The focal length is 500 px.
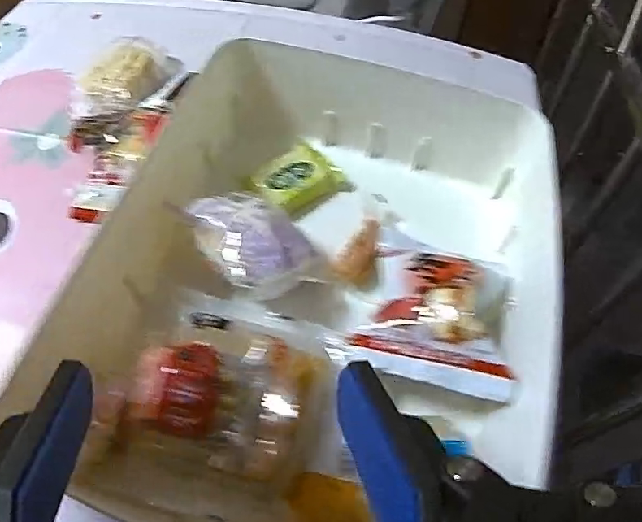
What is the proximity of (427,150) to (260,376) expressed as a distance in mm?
231

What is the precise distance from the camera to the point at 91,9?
0.518m

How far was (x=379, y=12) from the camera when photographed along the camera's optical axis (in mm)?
637

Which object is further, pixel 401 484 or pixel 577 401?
pixel 577 401

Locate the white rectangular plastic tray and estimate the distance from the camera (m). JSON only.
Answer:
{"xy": [530, 184], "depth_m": 0.330}

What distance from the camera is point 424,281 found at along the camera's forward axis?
11.42 inches

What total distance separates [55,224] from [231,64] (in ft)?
0.603

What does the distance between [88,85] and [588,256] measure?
55.3cm

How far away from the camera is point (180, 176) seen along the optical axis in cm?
32.1

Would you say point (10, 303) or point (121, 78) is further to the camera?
point (121, 78)

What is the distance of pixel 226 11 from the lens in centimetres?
52.1

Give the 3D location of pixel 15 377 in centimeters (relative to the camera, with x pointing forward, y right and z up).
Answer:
(19.3, -13.8, -5.6)

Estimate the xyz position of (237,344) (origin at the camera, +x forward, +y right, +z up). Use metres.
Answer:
(0.260, -0.043, -0.044)

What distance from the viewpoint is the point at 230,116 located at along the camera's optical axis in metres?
0.379

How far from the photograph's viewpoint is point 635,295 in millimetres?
397

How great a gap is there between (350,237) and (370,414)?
262 mm

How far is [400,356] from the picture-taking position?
26.4 cm
